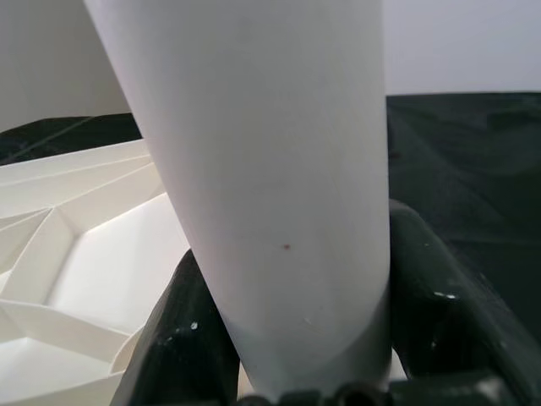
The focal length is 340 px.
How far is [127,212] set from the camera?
0.254 m

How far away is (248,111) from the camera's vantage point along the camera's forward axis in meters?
0.051

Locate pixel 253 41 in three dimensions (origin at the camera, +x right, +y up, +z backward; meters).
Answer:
(-0.003, 0.022, -0.047)

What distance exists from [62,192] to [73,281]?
112 millimetres

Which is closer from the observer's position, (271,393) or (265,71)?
(265,71)

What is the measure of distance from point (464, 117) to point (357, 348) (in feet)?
1.466

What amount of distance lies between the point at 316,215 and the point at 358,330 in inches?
0.97

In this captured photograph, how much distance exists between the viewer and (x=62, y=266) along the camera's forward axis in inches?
8.15

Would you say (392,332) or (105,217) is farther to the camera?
(105,217)

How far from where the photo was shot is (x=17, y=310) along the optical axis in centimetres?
17.4

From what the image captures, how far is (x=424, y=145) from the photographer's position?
1.327 ft

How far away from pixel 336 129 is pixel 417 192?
27.9cm

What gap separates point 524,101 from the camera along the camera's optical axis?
40.9 centimetres

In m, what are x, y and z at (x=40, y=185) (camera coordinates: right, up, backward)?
(-0.186, 0.013, -0.271)

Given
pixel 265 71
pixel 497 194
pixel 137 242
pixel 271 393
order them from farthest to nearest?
pixel 497 194, pixel 137 242, pixel 271 393, pixel 265 71

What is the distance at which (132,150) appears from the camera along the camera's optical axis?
1.009ft

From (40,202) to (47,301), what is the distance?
4.49 inches

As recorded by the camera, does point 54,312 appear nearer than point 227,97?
No

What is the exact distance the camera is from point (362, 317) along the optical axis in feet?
0.200

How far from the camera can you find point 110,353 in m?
0.150

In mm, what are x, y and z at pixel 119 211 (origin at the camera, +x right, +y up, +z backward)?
(-114, -8, -255)

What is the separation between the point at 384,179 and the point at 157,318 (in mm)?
47

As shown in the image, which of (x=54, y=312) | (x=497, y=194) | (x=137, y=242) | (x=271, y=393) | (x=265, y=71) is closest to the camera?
(x=265, y=71)
